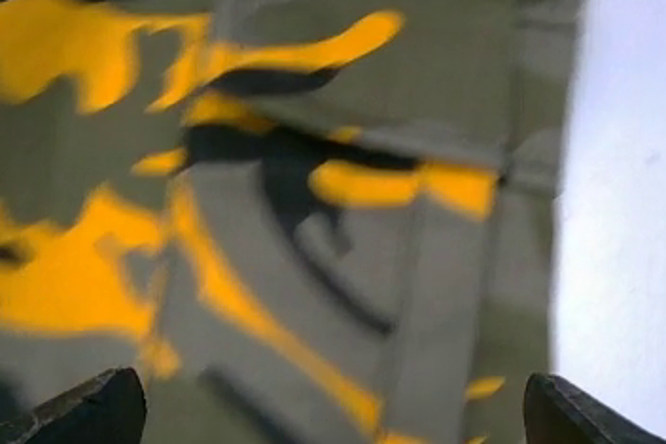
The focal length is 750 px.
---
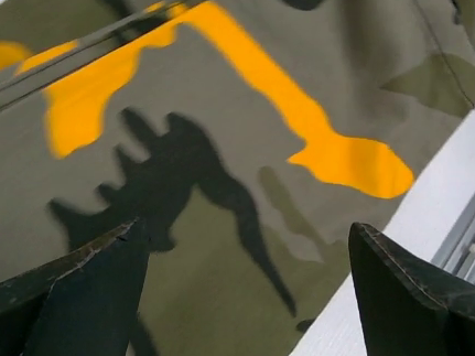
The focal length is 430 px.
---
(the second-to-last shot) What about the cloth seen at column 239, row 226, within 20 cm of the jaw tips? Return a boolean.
True

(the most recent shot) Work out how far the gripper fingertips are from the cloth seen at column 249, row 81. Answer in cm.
Around 14.0 cm to the cloth seen at column 249, row 81.

